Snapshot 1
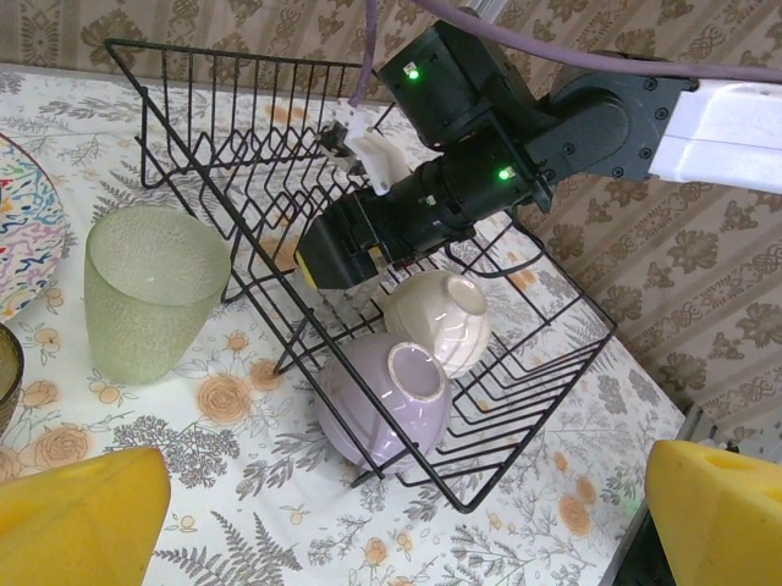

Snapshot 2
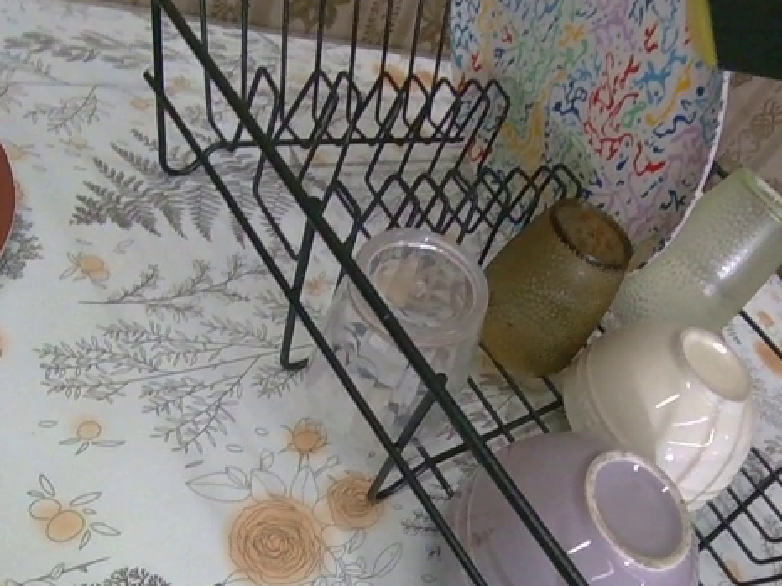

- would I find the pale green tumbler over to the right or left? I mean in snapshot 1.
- left
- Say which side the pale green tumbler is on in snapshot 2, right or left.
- right
